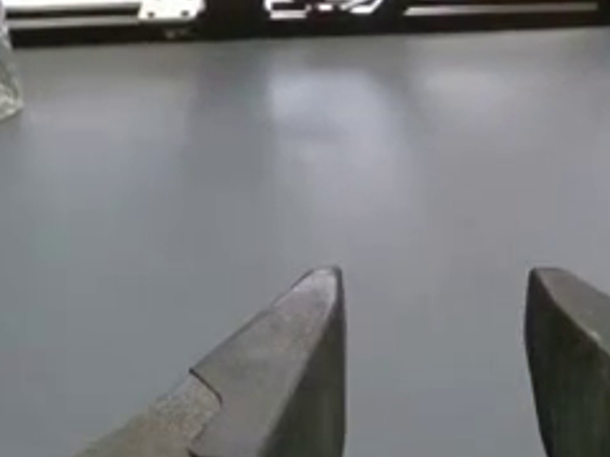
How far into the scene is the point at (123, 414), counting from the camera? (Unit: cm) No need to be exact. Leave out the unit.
34
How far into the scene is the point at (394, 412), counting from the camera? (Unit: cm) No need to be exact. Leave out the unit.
34
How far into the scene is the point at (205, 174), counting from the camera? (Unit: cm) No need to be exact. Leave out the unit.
52
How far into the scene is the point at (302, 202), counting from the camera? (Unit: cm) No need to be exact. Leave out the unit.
48
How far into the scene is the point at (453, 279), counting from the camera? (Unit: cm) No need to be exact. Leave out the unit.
41
